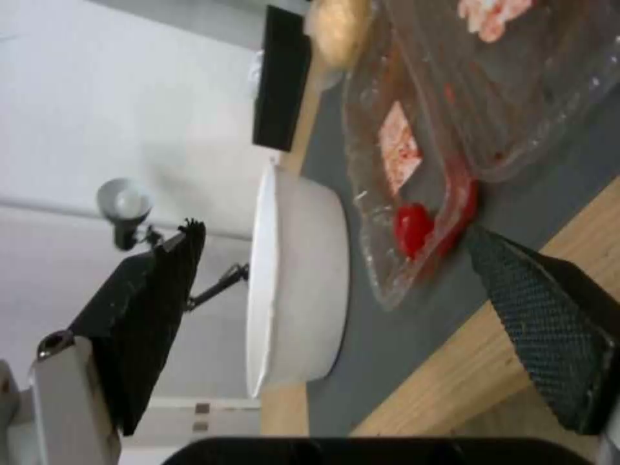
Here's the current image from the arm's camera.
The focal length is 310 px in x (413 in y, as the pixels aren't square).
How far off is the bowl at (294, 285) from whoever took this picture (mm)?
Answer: 323
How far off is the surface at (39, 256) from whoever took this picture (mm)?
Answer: 1117
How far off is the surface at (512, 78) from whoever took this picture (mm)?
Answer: 180
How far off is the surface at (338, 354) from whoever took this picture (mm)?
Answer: 385
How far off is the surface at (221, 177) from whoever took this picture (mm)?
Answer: 977
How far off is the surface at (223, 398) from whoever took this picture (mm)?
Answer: 1151
